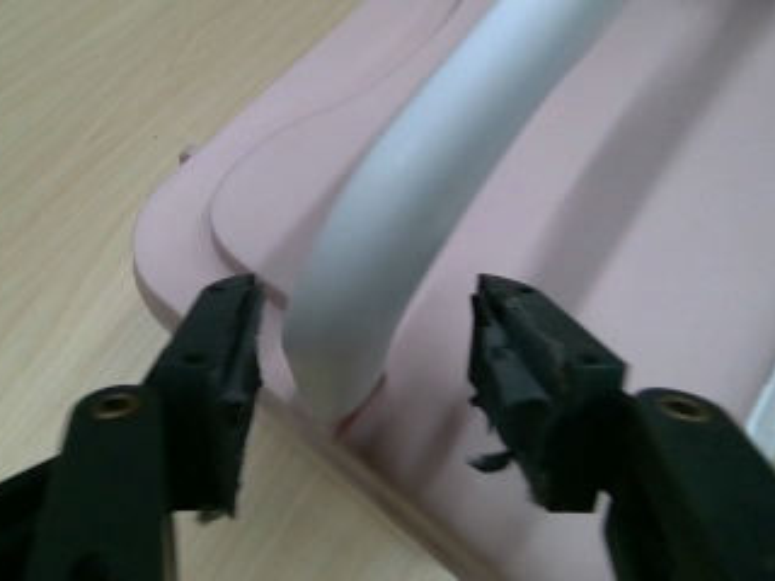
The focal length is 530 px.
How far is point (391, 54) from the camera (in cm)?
17.2
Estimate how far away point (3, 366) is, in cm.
27.7
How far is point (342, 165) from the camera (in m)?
0.147
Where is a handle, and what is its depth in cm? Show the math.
Location: (439, 156)
Edge pixels: (374, 147), (468, 207)
Apparent size = sqrt((468 - 374)**2 + (207 - 147)**2) = 112 px
Actual size ~ 1.5 cm
Distance from the camera = focal length * actual size / apparent size = 530 * 1.5 / 112 = 7.1 cm
